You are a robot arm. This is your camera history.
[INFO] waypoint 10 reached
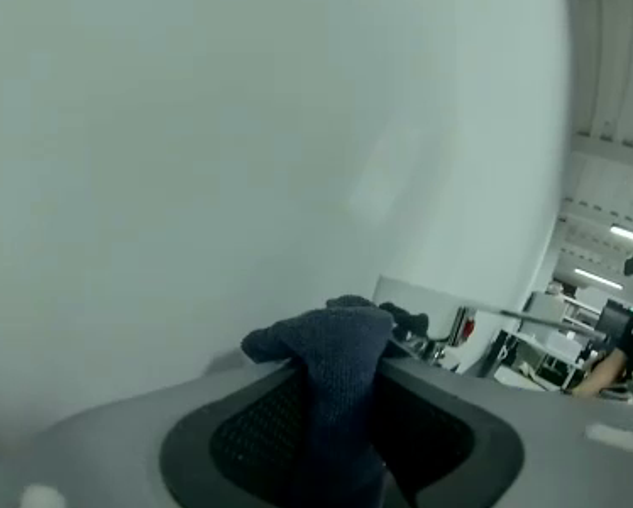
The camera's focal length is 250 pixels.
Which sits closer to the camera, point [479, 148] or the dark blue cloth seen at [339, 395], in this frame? dark blue cloth seen at [339, 395]
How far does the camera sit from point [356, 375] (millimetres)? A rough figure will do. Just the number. 94
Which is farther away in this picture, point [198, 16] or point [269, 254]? point [269, 254]
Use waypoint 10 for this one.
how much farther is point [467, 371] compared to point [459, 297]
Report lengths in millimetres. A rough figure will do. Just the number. 443
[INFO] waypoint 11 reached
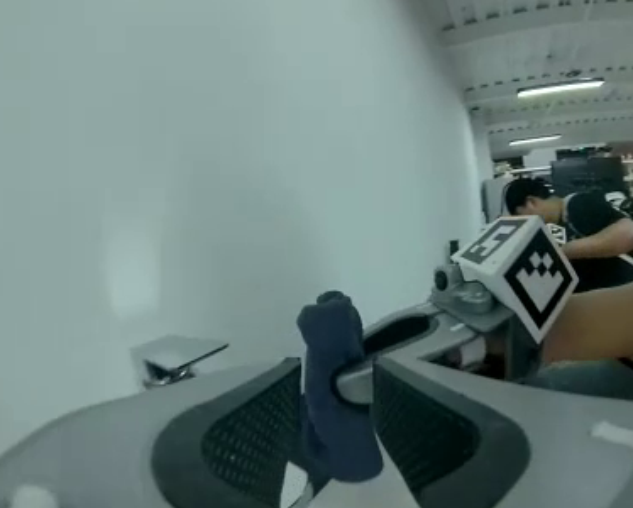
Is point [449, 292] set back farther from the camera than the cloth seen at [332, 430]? yes
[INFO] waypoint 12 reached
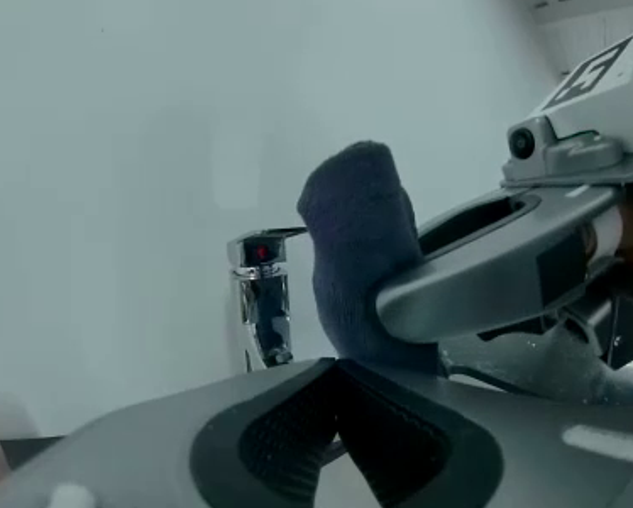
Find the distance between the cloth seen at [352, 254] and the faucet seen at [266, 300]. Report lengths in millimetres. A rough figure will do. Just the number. 119
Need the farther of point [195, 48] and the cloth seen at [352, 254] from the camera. point [195, 48]
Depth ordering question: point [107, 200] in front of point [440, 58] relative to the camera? yes
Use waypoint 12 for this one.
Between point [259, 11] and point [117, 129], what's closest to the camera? point [117, 129]
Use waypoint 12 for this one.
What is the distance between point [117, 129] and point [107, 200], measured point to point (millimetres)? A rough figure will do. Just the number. 63
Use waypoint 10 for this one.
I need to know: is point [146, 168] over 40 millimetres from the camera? yes
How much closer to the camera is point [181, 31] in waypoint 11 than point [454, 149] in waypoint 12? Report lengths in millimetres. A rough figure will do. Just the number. 250
